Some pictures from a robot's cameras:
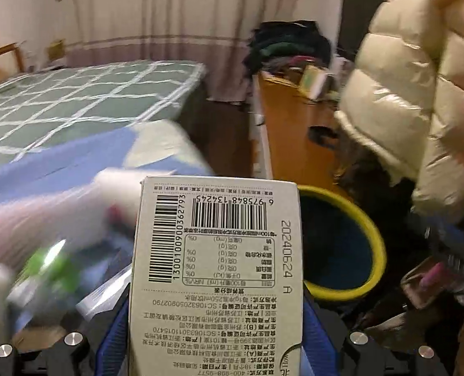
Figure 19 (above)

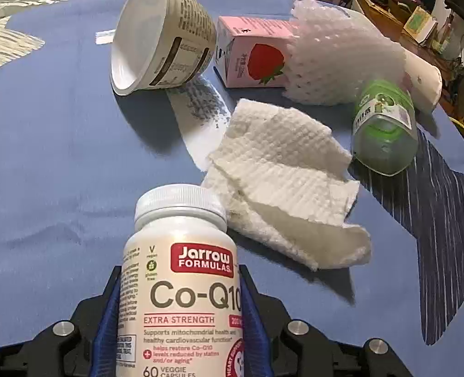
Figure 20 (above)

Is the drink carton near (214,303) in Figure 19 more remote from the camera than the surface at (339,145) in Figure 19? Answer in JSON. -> {"result": false}
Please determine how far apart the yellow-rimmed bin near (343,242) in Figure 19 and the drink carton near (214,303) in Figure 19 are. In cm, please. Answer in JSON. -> {"result_cm": 45.9}
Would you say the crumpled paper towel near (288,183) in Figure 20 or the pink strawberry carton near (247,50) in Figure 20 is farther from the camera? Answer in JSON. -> {"result": "pink strawberry carton"}
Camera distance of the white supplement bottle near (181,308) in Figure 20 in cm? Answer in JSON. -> {"result_cm": 8.0}
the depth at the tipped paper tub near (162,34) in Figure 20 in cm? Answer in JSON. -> {"result_cm": 14.3}
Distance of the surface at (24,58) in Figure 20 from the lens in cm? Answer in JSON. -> {"result_cm": 20.9}
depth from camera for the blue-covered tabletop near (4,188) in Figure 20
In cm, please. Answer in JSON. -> {"result_cm": 13.5}
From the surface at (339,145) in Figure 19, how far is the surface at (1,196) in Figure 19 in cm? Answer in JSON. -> {"result_cm": 88.1}
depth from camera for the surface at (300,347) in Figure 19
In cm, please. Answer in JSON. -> {"result_cm": 8.1}
